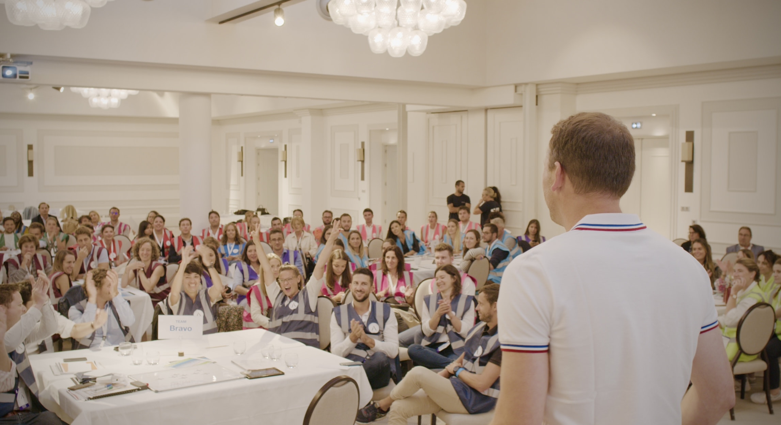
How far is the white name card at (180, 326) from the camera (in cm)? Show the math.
Endpoints: (158, 326), (202, 326)
Physical span ≈ 31.6 cm
Span in pixels = 202 − 158 = 44 px
Focal length ≈ 620 px
Depth = focal length × physical span ÷ span in pixels = 620 × 31.6 ÷ 44 = 445.3 cm
